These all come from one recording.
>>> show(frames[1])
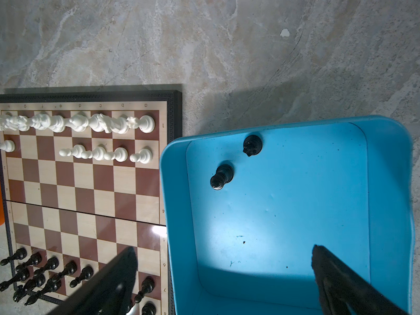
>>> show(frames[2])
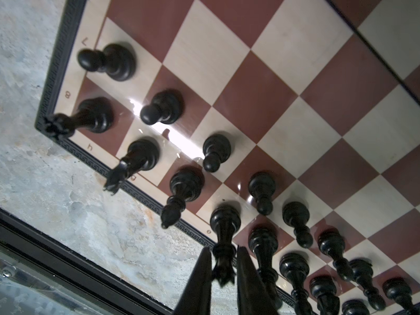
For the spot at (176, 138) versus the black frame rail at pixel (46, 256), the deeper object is the black frame rail at pixel (46, 256).
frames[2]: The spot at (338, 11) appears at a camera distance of 0.07 m.
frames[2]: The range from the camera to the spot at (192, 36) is 0.08 m.
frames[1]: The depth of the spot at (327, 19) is 0.15 m.
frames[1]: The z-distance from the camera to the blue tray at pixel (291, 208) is 0.18 m.
